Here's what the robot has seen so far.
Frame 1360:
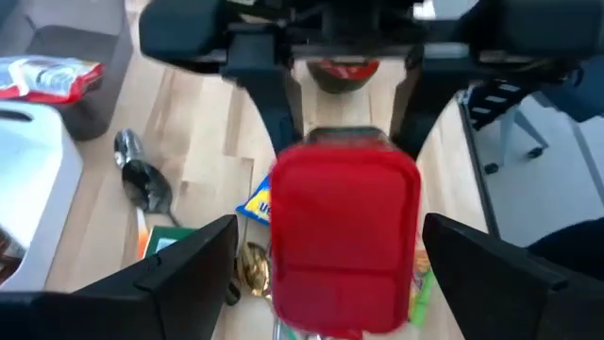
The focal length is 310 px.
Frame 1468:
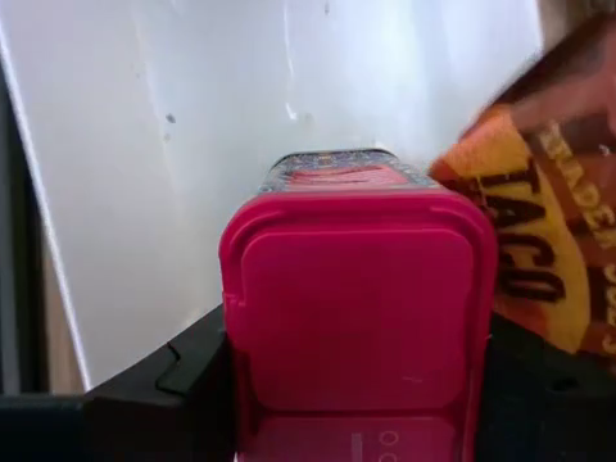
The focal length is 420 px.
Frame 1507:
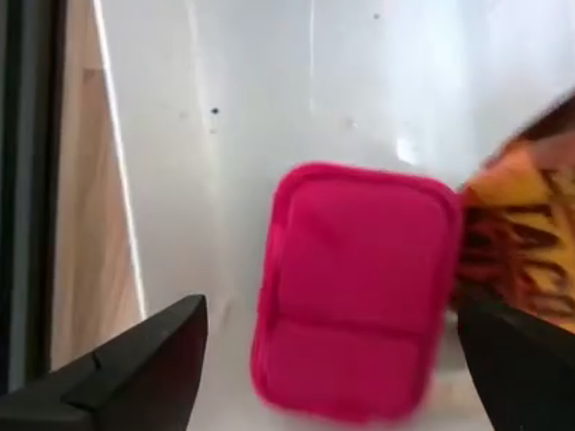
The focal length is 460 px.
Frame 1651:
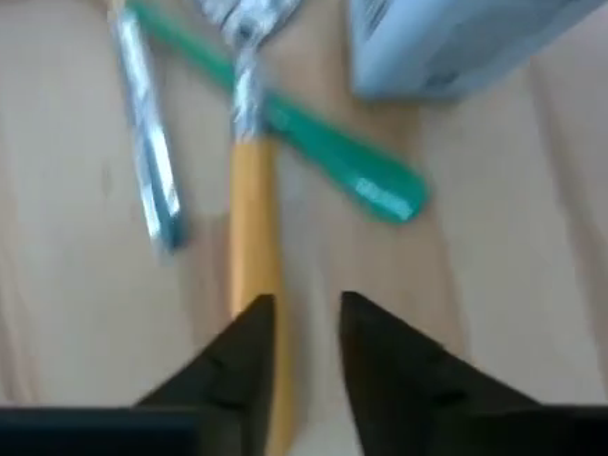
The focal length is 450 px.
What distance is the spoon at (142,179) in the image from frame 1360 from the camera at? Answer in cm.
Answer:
The spoon at (142,179) in the image from frame 1360 sits about 34.7 cm away.
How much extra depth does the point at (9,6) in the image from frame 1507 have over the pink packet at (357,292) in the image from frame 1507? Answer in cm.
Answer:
It's 8.5 cm farther away.
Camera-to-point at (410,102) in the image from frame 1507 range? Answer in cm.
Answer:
It's about 19.8 cm away.
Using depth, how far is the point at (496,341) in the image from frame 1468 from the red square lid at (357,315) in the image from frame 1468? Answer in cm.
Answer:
The distance is about 2.8 cm.
